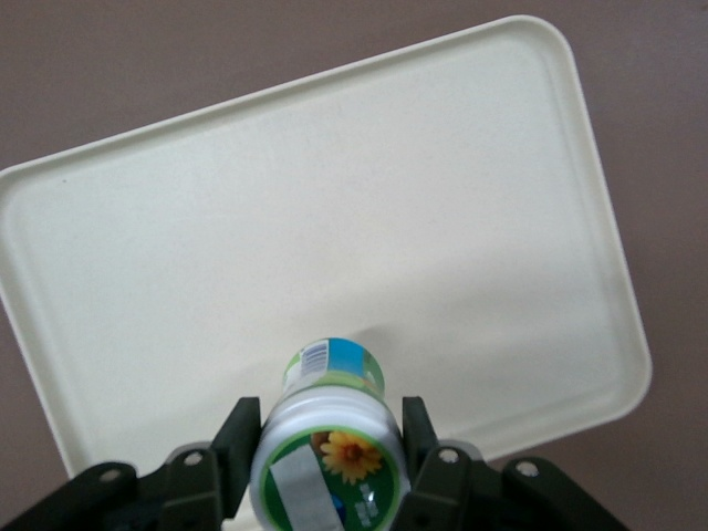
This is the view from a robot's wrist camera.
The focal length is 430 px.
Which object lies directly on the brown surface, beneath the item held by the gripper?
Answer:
Tray
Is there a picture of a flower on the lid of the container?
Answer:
Yes, a yellow-orange flower is pictured on the lid.
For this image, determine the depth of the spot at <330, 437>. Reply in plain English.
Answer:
Estimated at 136 mm.
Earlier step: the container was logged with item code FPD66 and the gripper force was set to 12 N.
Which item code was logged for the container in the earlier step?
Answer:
Item code FPD66
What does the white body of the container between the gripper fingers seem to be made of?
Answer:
Plastic
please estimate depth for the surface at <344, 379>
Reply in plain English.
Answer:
I'd estimate 163 mm.
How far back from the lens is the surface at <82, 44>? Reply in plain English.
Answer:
It's roughly 266 mm from the lens.
